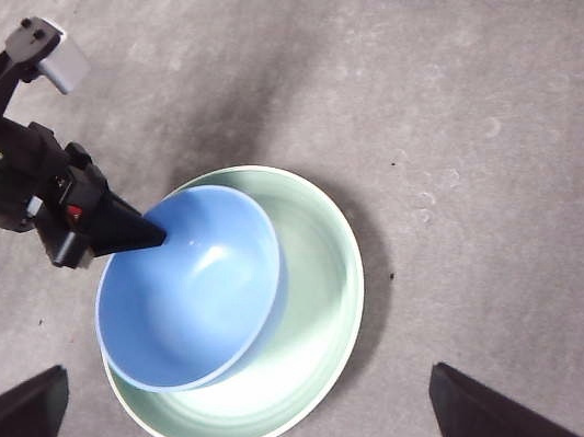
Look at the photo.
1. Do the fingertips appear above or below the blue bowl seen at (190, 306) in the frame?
The fingertips appear below the blue bowl seen at (190, 306) in the frame.
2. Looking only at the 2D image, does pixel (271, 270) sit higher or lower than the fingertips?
In the 2D image, pixel (271, 270) appears higher than the fingertips.
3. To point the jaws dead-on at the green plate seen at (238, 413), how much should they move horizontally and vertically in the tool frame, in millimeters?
The in-plane displacement from the gripper axis to the green plate seen at (238, 413) amounts to 8 millimeters left and 142 millimeters down.
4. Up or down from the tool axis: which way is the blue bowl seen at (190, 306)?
In the tool frame, pointing straight at the blue bowl seen at (190, 306) requires the gripper to move down.
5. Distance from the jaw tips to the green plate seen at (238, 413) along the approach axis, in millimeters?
The gripper's remaining advance to be level with the green plate is 167 millimeters.
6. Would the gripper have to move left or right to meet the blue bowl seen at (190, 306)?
The lateral correction needed for the blue bowl is to the left.
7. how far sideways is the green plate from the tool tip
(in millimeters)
The arm's lateral step to align the jaws with the green plate is 8 millimeters left.
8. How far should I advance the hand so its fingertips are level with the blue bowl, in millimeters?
The approach depth from the fingertips to the blue bowl is about 215 millimeters.
